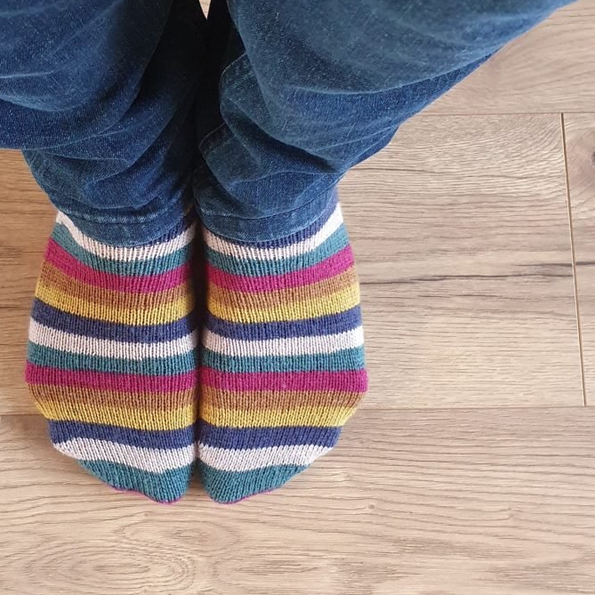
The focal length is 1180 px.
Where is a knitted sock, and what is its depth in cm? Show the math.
Pixel: (277, 356)
Endpoints: (248, 494), (333, 204)
Span in the image = √((333 − 248)² + (494 − 204)²) = 302 px
Real span ≈ 17.0 cm
Distance = focal length × real span ÷ span in the image = 1180 × 17.0 ÷ 302 = 66.4 cm
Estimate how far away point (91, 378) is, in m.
0.67
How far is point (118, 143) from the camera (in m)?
0.53
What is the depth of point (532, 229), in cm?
69.0
